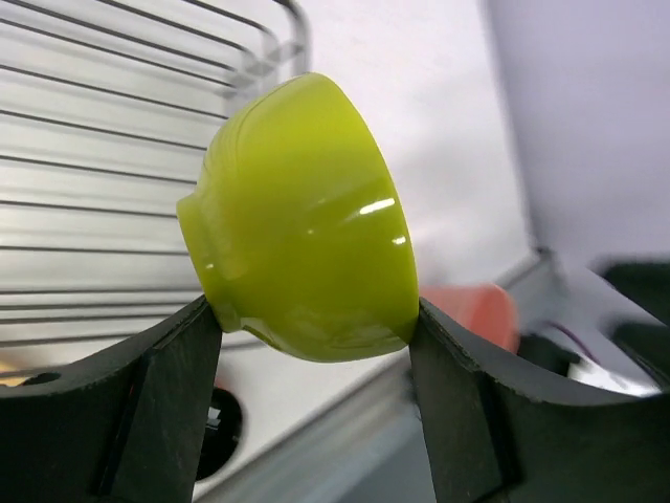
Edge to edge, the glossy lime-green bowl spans 6.5 cm.
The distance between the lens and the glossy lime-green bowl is 11.2 cm.
